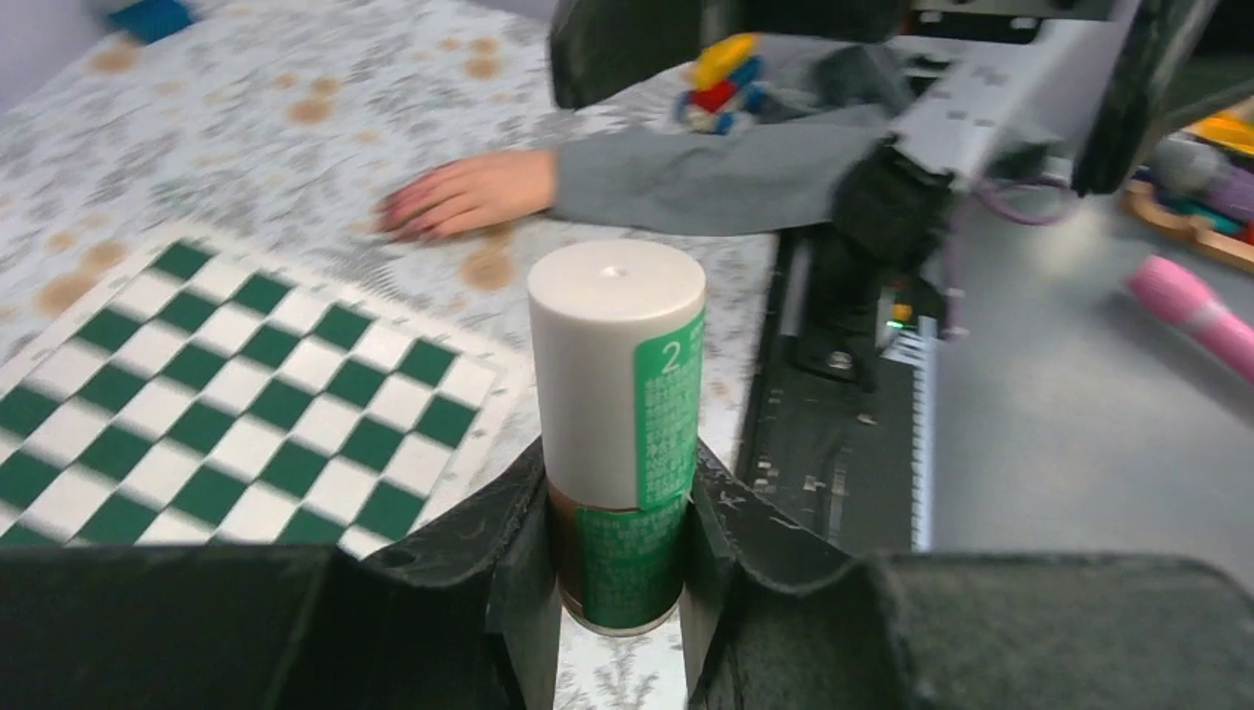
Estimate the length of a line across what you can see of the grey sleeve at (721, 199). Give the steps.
Actual span ~ 9.2 cm
Edge pixels: (714, 136), (725, 234)
Apparent span = sqrt((725 - 714)**2 + (234 - 136)**2) = 99 px
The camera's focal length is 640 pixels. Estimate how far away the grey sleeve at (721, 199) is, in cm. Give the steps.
Distance from the camera = focal length * actual span / apparent span = 640 * 9.2 / 99 = 59.5 cm
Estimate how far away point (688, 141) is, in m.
0.592
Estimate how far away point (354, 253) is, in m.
0.532
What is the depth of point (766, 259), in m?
0.586
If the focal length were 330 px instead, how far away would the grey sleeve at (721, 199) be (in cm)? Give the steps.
Distance from the camera = focal length * actual span / apparent span = 330 * 9.2 / 99 = 30.7 cm
